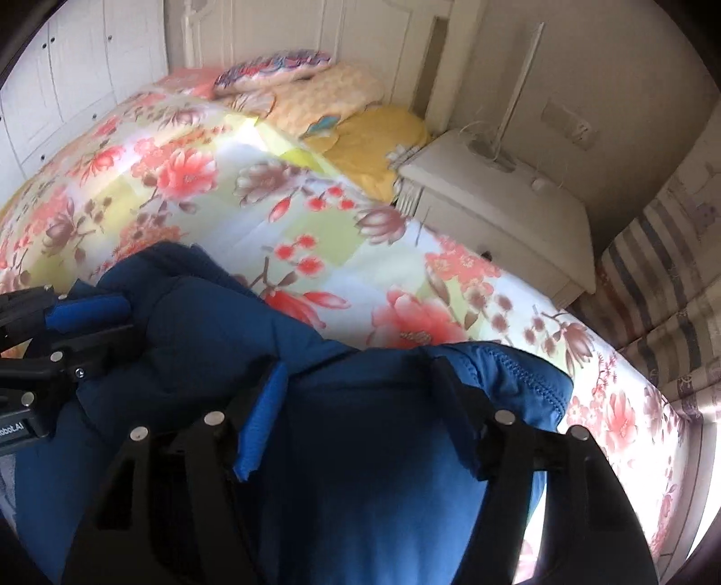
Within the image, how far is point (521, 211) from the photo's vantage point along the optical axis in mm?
595

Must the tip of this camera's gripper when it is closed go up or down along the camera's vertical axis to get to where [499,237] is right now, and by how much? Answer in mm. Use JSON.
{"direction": "up", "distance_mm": 176}

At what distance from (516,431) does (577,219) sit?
2.964 feet

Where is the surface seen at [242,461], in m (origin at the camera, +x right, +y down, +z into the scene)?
(-0.034, 0.049, 0.067)

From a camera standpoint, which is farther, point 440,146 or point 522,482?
point 440,146

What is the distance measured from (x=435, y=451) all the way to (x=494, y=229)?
0.595 meters

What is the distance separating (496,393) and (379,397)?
58 mm

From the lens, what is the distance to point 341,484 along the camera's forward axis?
3.73 inches

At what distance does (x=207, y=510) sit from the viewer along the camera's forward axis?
0.133 feet

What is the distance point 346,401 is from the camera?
12.5 centimetres

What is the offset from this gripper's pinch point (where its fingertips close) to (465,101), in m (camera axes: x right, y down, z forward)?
(0.380, -0.740, 0.633)

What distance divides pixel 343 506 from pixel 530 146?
1.066 metres

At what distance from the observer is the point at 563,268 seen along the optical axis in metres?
0.518

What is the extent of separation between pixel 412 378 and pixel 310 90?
3.046 ft

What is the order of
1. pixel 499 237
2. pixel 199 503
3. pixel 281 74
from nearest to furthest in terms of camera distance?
1. pixel 199 503
2. pixel 499 237
3. pixel 281 74

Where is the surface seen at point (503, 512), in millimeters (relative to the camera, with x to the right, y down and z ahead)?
(32, 47, 41)

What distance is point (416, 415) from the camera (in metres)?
0.116

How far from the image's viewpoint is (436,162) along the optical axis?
650 millimetres

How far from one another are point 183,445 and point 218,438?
0.013m

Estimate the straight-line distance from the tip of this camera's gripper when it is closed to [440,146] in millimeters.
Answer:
796

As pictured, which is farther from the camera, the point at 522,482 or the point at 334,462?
the point at 334,462

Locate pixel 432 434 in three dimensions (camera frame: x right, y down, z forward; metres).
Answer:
(0.032, 0.060, 0.108)

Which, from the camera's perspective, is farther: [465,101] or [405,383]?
[465,101]

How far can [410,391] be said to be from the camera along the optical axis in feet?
0.413

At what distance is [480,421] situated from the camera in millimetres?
78

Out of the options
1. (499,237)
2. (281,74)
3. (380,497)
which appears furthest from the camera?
(281,74)

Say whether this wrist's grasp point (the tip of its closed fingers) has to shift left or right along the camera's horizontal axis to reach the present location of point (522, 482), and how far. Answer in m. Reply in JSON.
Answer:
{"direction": "right", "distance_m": 0.039}
